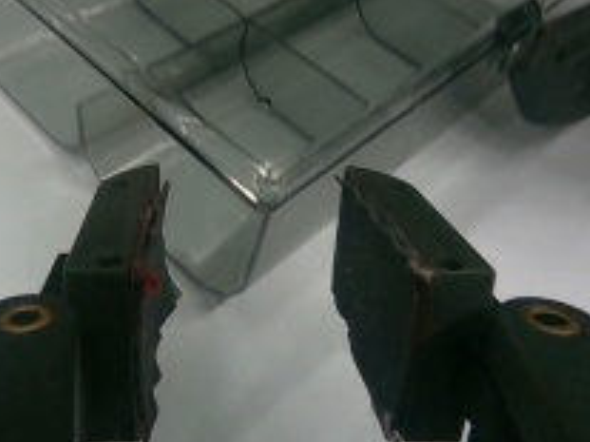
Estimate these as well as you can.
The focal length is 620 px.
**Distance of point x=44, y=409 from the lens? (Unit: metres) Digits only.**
0.054

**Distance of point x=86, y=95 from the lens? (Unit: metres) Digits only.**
0.140

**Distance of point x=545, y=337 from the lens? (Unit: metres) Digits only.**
0.071

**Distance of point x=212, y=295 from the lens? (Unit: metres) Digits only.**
0.158

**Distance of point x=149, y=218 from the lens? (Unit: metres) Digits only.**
0.083

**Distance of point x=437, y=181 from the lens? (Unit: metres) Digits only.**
0.198

